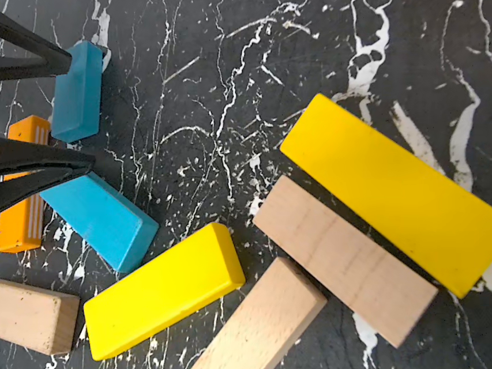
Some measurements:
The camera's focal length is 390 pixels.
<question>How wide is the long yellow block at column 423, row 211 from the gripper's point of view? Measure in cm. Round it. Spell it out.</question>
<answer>Three centimetres.</answer>
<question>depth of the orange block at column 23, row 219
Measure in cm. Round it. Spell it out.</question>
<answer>Twenty-six centimetres.</answer>
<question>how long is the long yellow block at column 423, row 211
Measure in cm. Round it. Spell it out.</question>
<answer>Nine centimetres.</answer>
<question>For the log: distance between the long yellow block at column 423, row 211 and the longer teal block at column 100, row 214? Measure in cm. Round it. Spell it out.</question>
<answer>Seventeen centimetres.</answer>
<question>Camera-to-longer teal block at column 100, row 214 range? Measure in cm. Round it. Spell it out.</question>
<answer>Twenty-two centimetres.</answer>
